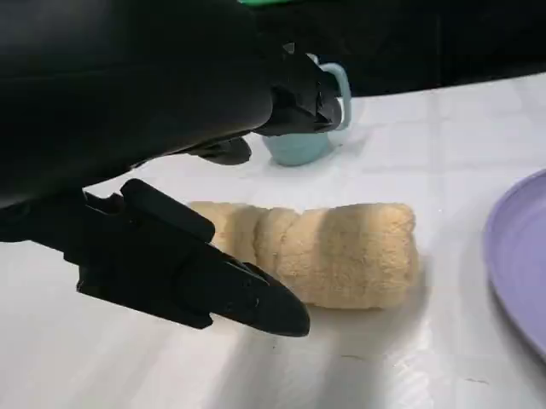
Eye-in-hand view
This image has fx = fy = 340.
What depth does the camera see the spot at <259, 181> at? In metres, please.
Approx. 0.373 m.
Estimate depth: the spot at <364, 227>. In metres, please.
Approx. 0.182 m.
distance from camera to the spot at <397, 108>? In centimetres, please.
Approx. 41.3 cm.
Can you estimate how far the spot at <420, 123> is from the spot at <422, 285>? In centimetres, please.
Approx. 22.1 cm.
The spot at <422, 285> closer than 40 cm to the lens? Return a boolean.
True
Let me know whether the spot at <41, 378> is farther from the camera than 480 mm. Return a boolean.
False
